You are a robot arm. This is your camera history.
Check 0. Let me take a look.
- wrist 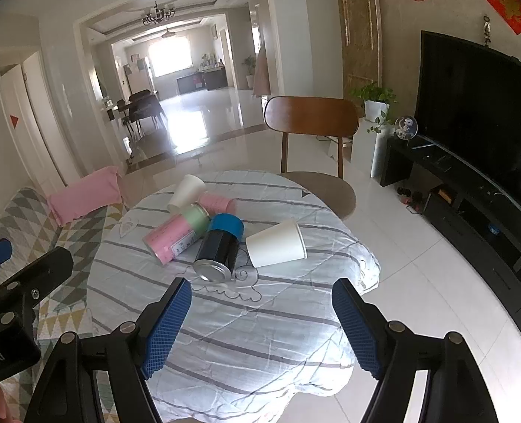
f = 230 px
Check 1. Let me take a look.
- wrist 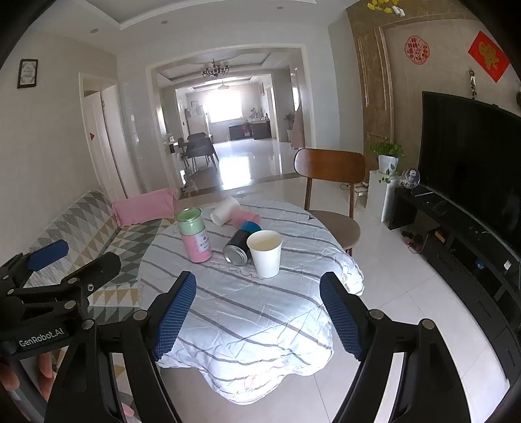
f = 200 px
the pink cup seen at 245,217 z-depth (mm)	575
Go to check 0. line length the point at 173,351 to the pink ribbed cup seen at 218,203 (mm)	289
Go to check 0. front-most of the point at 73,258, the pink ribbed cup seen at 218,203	pink ribbed cup seen at 218,203
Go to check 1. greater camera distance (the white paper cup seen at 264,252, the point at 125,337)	white paper cup seen at 264,252
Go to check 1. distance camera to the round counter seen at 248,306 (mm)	368
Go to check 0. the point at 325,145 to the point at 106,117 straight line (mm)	2570
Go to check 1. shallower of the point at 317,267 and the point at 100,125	point at 317,267
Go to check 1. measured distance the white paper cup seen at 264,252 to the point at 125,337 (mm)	326
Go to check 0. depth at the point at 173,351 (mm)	270
